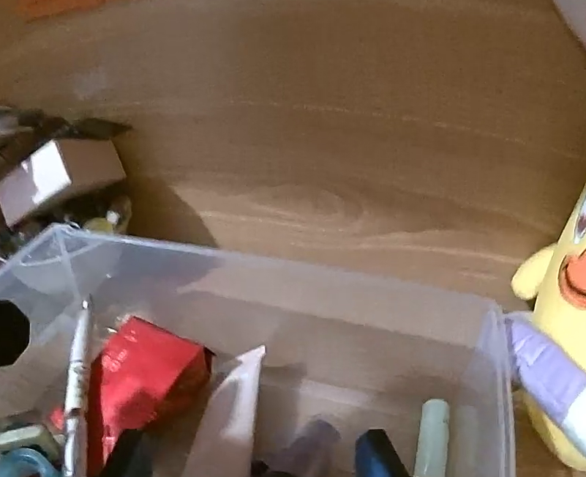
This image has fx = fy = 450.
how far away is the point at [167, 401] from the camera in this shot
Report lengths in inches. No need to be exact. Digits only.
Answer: 8
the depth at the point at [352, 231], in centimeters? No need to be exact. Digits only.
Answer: 32
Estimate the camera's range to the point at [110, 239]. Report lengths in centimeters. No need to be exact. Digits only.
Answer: 24
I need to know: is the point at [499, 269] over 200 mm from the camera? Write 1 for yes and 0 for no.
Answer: 1
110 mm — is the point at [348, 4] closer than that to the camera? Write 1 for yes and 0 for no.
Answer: 0
